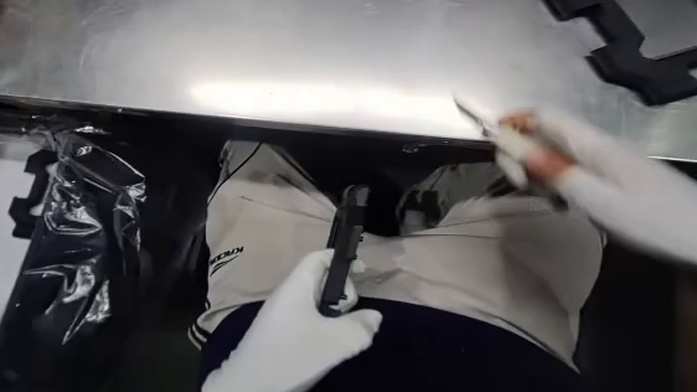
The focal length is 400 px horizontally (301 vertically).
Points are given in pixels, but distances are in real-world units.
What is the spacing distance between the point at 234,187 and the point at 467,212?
299mm

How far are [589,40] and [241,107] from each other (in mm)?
309

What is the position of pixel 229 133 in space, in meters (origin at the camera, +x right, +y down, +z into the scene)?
(-0.191, -0.130, 0.628)

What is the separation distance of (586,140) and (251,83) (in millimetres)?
254

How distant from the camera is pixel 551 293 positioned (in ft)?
1.51

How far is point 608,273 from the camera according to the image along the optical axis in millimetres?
488

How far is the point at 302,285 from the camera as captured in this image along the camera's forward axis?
330mm

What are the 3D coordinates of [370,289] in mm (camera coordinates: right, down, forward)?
(22, 121, 455)

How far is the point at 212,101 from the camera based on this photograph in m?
0.33

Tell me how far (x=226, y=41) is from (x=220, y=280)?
359mm

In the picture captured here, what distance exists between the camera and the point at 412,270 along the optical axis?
0.47 metres

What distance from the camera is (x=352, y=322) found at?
313mm

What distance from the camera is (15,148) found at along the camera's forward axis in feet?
1.96

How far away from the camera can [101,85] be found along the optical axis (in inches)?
13.17

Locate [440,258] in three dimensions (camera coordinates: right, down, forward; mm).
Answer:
(99, 85, 477)

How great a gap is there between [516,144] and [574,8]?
0.19m

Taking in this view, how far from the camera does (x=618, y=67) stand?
309 mm
